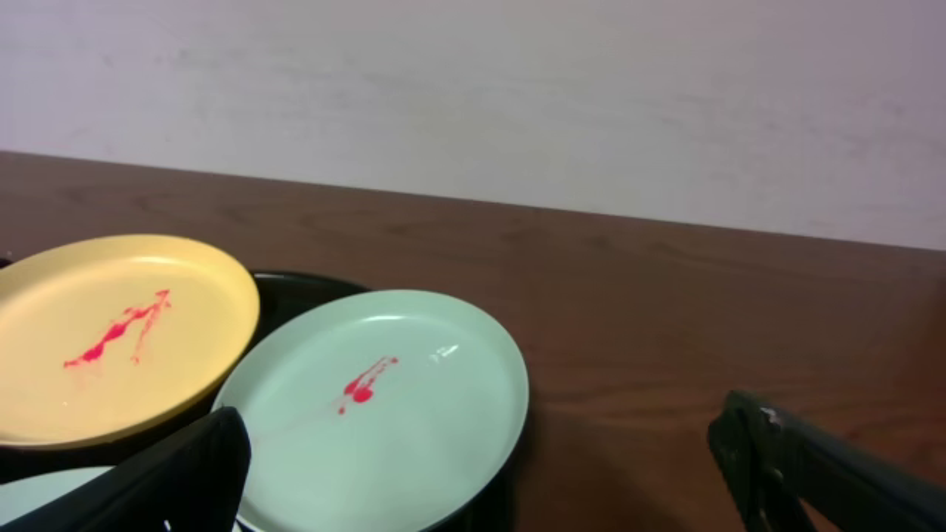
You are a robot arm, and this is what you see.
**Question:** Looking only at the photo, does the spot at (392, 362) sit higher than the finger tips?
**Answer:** Yes

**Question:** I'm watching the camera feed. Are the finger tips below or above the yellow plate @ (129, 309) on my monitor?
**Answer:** Below

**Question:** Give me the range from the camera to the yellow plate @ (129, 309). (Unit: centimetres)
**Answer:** 34.5 cm

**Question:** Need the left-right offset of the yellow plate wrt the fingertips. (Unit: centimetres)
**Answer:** Left 24.8 cm

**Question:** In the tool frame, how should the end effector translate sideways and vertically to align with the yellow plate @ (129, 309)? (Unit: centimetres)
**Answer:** Left 24.8 cm, down 10.2 cm

